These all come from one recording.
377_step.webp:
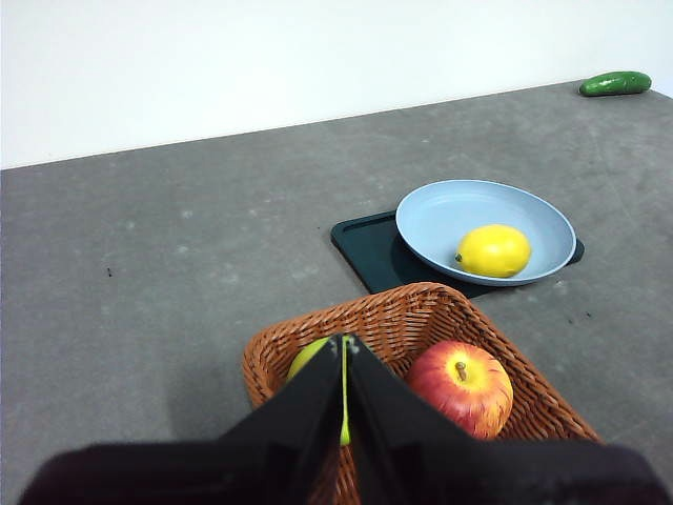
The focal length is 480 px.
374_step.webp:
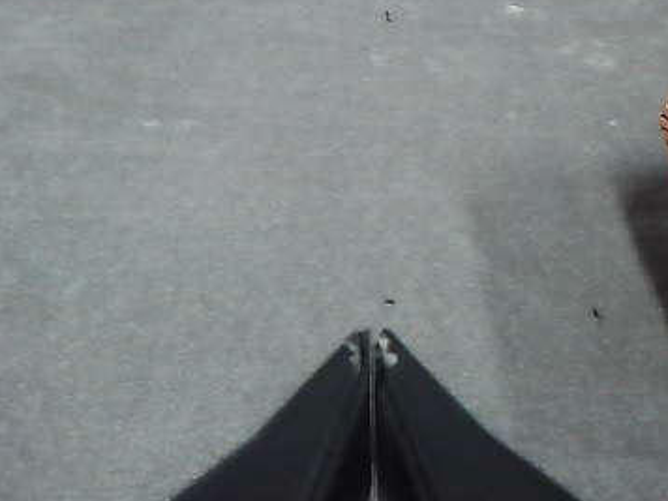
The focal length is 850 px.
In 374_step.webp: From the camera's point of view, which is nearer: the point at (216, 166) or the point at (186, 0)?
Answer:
the point at (216, 166)
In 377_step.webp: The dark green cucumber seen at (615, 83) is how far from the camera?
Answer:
37.3 inches
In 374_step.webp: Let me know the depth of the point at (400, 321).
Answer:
11.8 inches
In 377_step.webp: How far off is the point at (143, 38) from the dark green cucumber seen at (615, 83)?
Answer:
33.9 inches
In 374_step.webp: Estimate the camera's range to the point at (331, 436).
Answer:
3.8 inches
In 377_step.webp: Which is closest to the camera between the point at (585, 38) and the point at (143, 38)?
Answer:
the point at (143, 38)
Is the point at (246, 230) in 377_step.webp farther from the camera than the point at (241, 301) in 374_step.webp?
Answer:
yes
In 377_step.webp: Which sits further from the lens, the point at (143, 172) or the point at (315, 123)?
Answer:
the point at (315, 123)
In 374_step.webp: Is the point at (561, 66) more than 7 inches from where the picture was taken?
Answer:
yes
